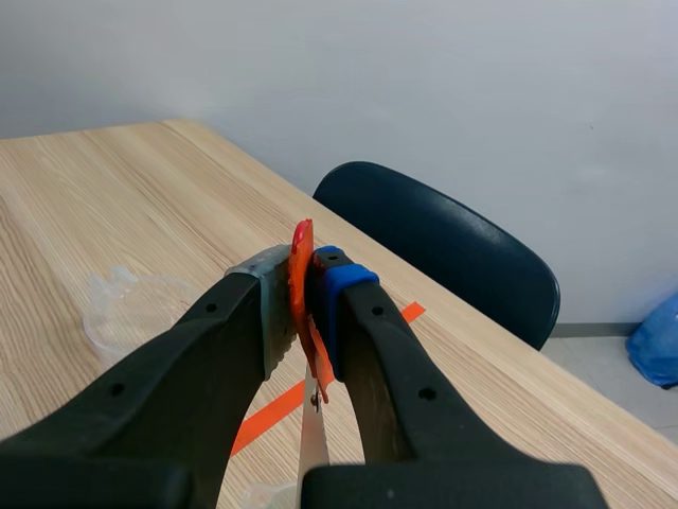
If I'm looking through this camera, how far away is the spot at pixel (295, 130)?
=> 94.4 cm
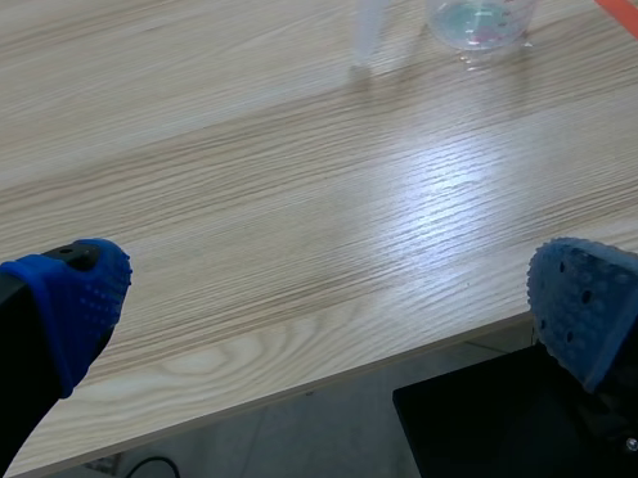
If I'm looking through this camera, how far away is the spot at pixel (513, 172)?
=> 31.6 cm
